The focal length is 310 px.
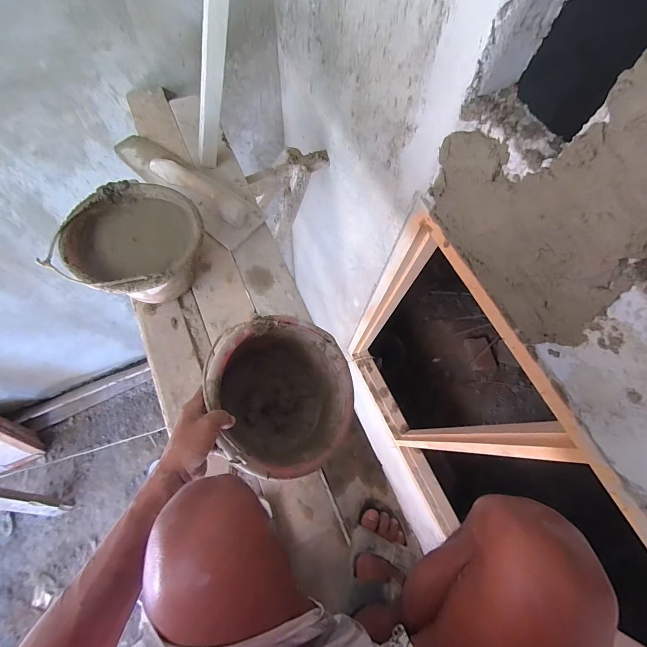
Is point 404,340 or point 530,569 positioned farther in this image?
point 404,340

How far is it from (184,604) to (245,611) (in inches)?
1.86

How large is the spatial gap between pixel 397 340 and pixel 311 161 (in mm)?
1937

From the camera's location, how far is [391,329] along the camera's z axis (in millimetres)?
2729

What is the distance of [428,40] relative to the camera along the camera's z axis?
52.9 centimetres

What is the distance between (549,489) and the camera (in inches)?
66.53

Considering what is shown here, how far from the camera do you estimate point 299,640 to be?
29.0 cm

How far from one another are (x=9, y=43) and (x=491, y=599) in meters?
1.491

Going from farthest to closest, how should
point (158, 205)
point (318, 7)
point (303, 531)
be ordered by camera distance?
1. point (318, 7)
2. point (158, 205)
3. point (303, 531)

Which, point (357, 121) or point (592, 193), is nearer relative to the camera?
point (592, 193)

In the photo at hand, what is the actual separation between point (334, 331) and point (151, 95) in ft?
4.607

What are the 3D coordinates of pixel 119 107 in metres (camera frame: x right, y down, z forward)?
(-0.691, -0.733, 1.066)

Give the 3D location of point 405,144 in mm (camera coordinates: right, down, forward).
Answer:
(176, -386, 678)

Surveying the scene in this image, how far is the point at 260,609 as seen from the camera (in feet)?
0.830

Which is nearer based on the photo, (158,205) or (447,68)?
(447,68)

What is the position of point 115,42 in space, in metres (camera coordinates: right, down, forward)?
(-0.616, -0.830, 0.928)

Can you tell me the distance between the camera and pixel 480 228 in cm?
55.7

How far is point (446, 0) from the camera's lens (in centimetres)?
46.7

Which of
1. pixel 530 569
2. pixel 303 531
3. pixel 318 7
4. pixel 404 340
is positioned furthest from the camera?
pixel 404 340

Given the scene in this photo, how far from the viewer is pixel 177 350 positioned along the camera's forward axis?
0.694 metres

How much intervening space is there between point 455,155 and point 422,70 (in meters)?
0.176

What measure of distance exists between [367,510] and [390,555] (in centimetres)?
7.8

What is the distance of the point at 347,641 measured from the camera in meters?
0.387
